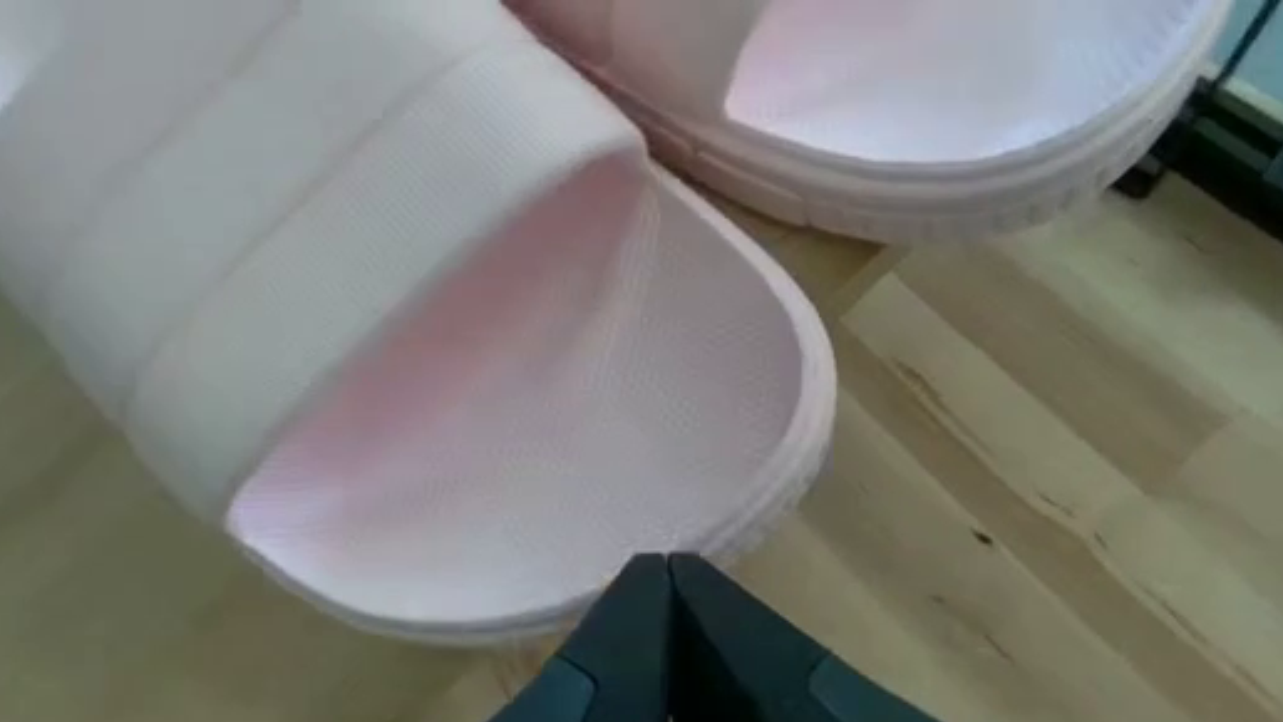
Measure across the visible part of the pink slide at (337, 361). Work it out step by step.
Real span ≈ 8.8 cm
Edge pixels: (193, 509), (600, 95)
Span in pixels = √((600 − 193)² + (509 − 95)²) = 581 px
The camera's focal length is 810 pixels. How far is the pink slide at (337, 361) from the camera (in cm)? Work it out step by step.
Distance from the camera = focal length × real span ÷ span in pixels = 810 × 8.8 ÷ 581 = 12.3 cm
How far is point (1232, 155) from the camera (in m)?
0.28
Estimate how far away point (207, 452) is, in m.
0.12
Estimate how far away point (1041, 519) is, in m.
0.27
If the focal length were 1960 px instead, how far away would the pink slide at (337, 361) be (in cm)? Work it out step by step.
Distance from the camera = focal length × real span ÷ span in pixels = 1960 × 8.8 ÷ 581 = 29.7 cm
